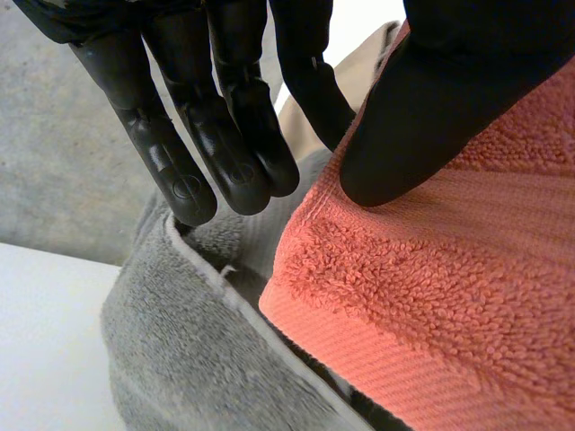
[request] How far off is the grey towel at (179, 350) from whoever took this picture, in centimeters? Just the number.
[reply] 18.4
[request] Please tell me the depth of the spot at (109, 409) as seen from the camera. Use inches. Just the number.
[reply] 14.0
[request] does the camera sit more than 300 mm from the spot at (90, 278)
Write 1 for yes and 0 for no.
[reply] 1
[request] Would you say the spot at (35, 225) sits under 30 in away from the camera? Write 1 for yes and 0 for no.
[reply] 1
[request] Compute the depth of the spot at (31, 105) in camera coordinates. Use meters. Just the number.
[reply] 0.489
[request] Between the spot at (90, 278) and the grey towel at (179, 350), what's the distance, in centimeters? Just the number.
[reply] 42.6
